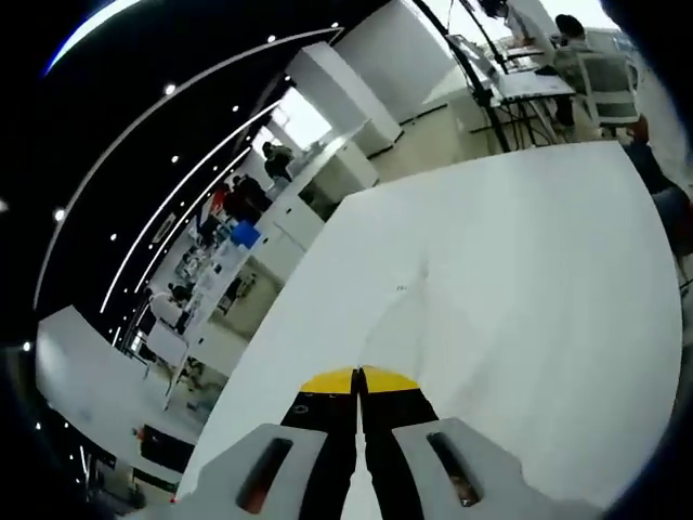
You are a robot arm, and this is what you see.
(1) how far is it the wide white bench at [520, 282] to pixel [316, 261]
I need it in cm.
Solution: 71.6
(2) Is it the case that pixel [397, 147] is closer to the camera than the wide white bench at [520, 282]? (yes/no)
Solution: no
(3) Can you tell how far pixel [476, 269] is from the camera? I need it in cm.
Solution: 39.6
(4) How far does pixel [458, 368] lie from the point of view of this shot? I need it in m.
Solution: 0.304
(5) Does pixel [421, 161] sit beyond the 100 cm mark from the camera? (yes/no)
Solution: yes
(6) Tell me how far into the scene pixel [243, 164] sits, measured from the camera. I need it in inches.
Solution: 185.1
